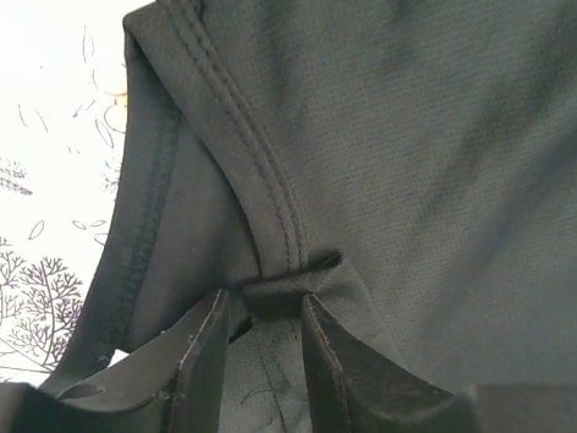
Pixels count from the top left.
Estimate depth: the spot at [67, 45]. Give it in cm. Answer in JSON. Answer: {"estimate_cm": 11.2}
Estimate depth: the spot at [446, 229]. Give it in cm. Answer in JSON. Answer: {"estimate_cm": 15.1}
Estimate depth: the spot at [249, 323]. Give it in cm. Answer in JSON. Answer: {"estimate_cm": 15.2}
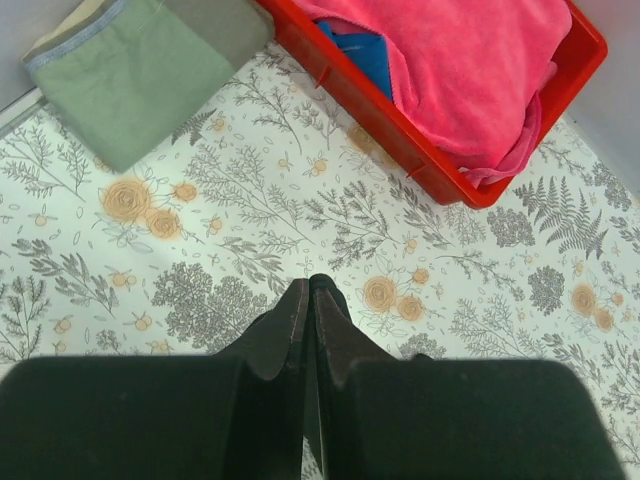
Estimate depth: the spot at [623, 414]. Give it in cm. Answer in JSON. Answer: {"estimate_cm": 49.9}
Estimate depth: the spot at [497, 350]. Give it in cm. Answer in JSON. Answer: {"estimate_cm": 46.5}
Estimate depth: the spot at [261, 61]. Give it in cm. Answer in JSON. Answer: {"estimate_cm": 43.6}
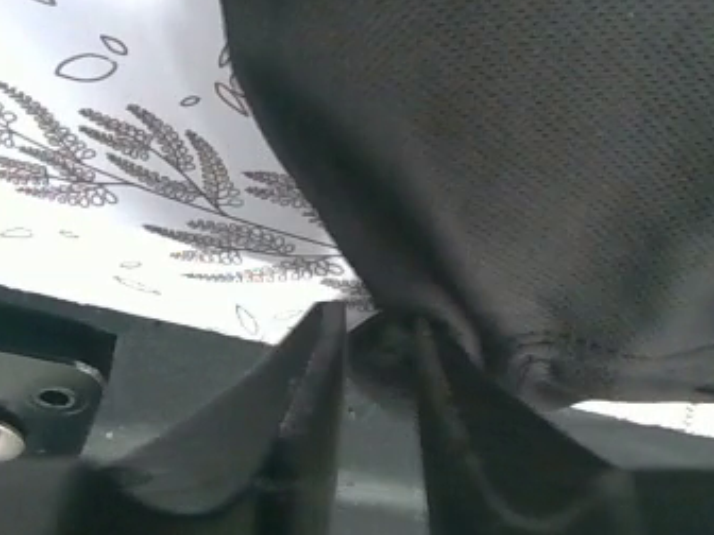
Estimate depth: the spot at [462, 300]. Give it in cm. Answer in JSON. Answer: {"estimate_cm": 16.3}
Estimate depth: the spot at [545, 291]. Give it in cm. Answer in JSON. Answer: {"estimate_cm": 16.2}
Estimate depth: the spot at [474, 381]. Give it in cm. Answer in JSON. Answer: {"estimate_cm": 10.6}
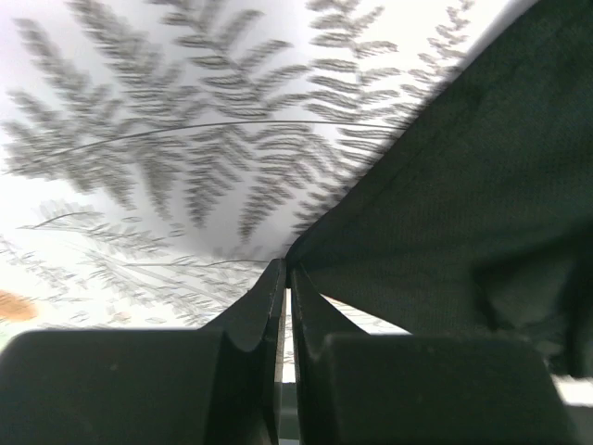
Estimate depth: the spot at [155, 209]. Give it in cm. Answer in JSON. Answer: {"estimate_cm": 13.0}
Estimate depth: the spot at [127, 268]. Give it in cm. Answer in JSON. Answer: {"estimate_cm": 15.4}
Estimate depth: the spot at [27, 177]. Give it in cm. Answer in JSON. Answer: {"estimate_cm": 12.1}
